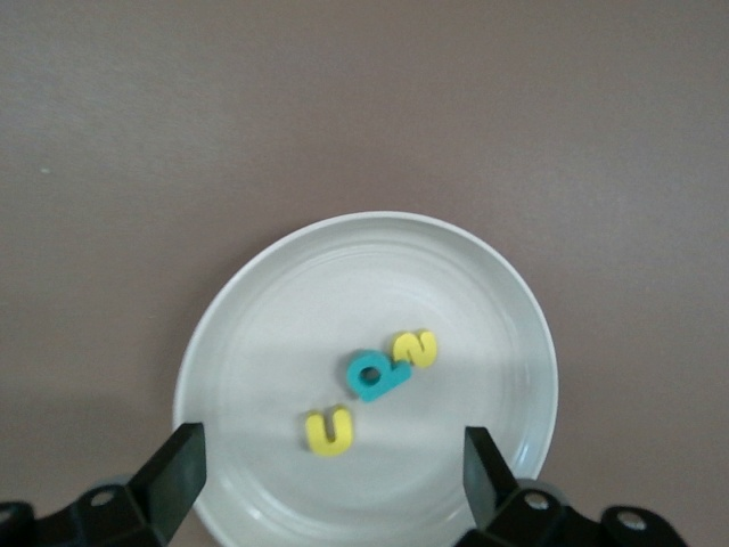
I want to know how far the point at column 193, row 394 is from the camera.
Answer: The depth is 0.207 m.
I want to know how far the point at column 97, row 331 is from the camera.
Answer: The depth is 0.217 m.
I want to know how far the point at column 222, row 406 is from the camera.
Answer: The depth is 0.223 m.
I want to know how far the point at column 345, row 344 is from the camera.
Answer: The depth is 0.238 m.
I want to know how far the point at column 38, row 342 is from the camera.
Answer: The depth is 0.212 m.
